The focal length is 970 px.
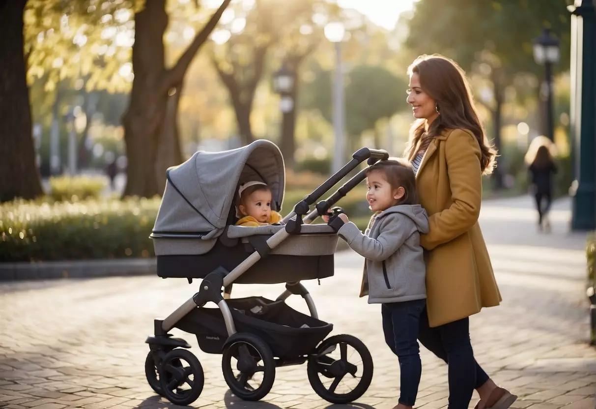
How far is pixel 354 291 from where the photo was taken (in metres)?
10.8

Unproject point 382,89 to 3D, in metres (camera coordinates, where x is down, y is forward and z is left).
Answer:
(-6.42, 54.38, -4.70)

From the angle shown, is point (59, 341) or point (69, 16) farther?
point (69, 16)

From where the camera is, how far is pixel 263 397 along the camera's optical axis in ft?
18.4

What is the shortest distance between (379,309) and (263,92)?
47.7m

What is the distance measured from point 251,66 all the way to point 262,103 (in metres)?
17.0

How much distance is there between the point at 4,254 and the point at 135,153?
553 centimetres

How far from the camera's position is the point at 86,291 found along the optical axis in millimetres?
11016

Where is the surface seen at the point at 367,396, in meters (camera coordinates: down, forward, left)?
(1.16, 5.86, -0.42)

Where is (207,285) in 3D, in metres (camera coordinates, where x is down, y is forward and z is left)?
(0.46, 5.59, 0.52)

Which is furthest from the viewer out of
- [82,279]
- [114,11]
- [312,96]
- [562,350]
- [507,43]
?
[312,96]

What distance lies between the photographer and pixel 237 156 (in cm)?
560

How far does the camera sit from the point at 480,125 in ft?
16.5

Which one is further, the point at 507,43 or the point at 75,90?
the point at 75,90

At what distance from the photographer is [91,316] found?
9.13 meters

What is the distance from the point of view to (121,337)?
26.2ft

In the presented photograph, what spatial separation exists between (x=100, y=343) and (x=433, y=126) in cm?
385

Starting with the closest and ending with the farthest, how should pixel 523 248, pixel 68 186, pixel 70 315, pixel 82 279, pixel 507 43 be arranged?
pixel 70 315 → pixel 82 279 → pixel 523 248 → pixel 68 186 → pixel 507 43

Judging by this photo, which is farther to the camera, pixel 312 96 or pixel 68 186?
pixel 312 96

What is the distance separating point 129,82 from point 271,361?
17967 millimetres

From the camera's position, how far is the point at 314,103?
6119 centimetres

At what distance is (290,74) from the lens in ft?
103

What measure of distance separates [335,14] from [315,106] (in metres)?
31.6
